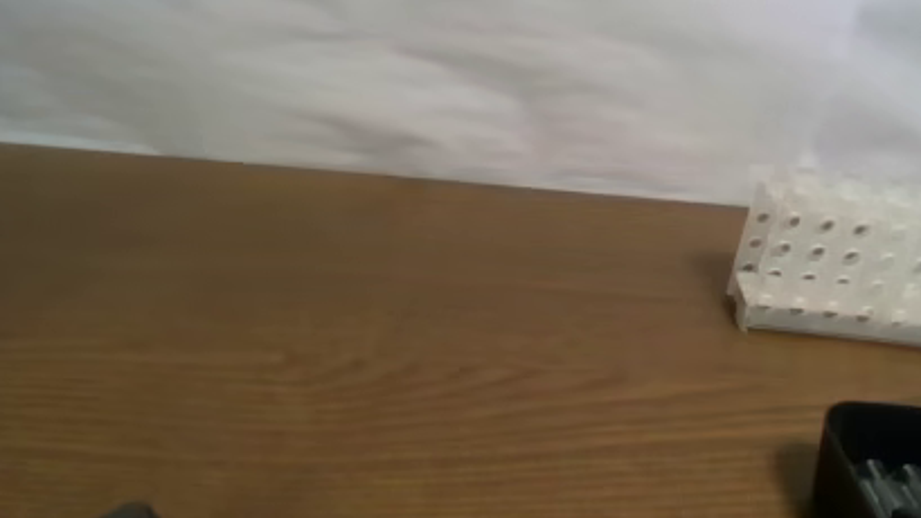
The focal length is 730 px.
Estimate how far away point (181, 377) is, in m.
0.378
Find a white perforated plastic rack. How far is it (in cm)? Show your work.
Position in the image: (883, 264)
Edge pixels: (889, 341), (910, 187)
Span in the image = √((910 - 889)² + (341 - 187)²) = 155 px
Actual span ≈ 10.2 cm
Distance from the camera = focal length · actual span / span in the image = 730 · 10.2 / 155 = 48.0 cm
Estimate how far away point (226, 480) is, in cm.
32.3
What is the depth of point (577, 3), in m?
0.565
